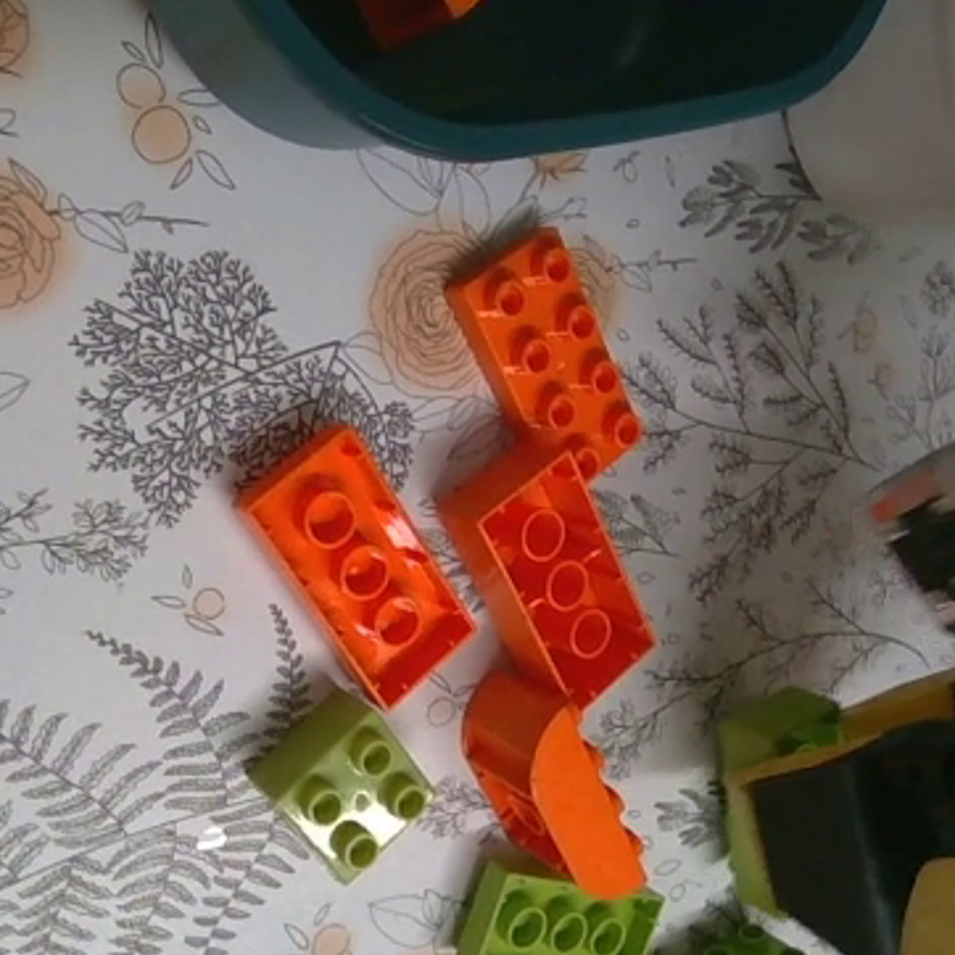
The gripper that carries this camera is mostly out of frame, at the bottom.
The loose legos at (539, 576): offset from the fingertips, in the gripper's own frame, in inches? right 1.5 inches / down 2.0 inches / forward 6.2 inches
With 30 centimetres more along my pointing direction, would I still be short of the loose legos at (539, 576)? no
